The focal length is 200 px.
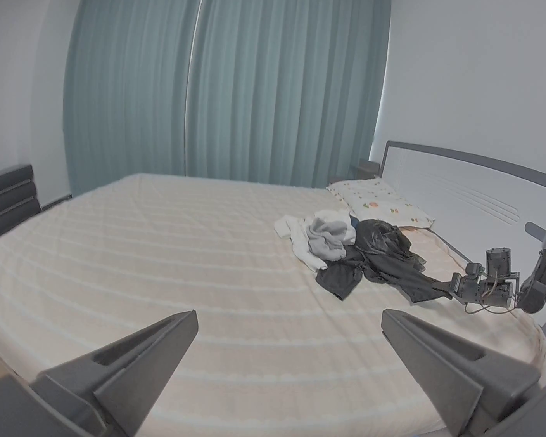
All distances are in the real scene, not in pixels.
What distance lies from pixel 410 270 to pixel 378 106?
1.651 metres

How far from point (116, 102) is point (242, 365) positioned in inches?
92.26

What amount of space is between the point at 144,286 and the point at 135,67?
2.056m

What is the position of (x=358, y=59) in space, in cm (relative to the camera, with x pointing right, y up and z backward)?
(72.9, 139.7, -137.9)

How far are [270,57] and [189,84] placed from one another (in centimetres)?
72.1

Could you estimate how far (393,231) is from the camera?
0.612 meters

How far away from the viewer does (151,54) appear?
134.5cm

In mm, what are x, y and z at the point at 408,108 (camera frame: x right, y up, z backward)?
(932, 774, -1108)

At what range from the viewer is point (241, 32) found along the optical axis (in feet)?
4.266

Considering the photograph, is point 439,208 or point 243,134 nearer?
point 439,208

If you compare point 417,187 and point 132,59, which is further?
point 132,59

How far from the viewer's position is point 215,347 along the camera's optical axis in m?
0.336

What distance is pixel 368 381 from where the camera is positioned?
277mm

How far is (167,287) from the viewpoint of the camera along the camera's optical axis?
461 mm

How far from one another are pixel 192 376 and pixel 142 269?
0.343 m

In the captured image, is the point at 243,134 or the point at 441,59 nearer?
the point at 441,59

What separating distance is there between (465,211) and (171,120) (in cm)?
216.4

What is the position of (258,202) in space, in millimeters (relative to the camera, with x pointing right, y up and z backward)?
(-79, 91, -1108)

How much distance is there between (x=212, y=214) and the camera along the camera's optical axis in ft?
2.927

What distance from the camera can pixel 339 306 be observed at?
1.492 feet

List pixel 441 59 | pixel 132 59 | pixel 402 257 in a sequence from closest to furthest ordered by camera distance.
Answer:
pixel 402 257, pixel 441 59, pixel 132 59

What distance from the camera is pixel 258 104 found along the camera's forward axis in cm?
156.0

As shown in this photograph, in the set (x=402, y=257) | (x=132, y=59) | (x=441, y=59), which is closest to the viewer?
(x=402, y=257)
